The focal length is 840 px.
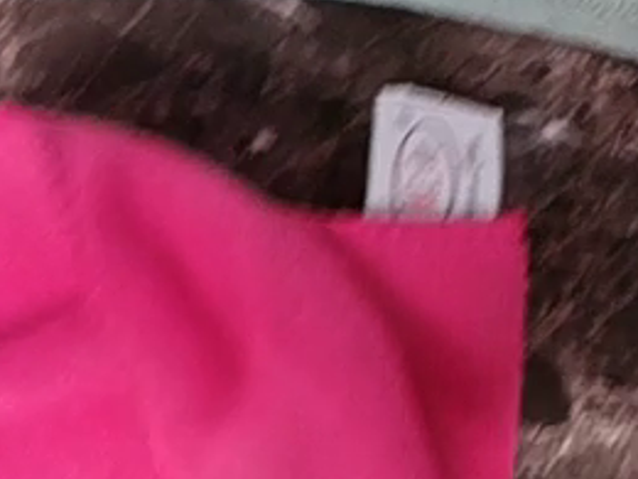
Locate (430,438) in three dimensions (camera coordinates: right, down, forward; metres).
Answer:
(0.021, 0.037, 0.154)

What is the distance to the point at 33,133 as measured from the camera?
0.539 feet

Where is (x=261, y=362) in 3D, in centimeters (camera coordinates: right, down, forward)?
(-1.1, 2.2, 15.1)

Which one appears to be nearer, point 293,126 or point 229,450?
point 229,450

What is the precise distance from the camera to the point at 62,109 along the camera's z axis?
0.176 meters

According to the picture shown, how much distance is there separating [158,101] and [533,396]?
3.99 inches

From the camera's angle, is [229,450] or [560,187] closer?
[229,450]

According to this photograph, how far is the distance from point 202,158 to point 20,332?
0.174 ft

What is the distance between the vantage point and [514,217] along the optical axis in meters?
0.155

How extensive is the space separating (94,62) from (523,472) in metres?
0.128

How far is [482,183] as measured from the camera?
0.524ft

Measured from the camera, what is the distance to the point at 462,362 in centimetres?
15.5

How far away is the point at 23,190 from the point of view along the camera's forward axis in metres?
0.167

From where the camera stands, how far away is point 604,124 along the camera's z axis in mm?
169

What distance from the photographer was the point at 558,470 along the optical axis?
174 mm

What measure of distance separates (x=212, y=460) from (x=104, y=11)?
9.6 cm

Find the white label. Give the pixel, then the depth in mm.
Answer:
[435,151], 161 mm
